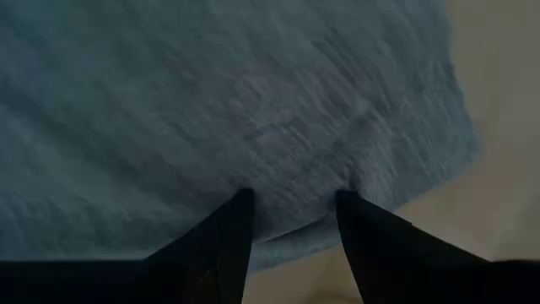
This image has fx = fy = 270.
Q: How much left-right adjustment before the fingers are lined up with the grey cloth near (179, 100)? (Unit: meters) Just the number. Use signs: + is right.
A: -0.041
